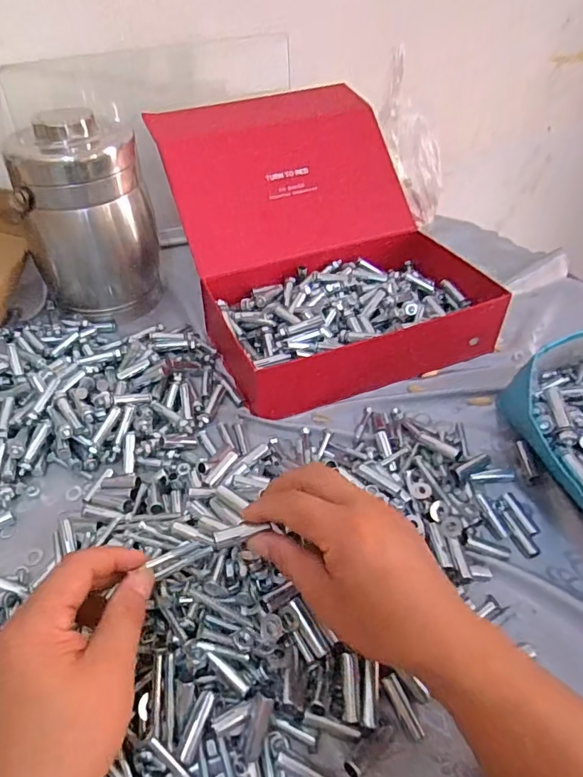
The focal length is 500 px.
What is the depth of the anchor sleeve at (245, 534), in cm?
33.0
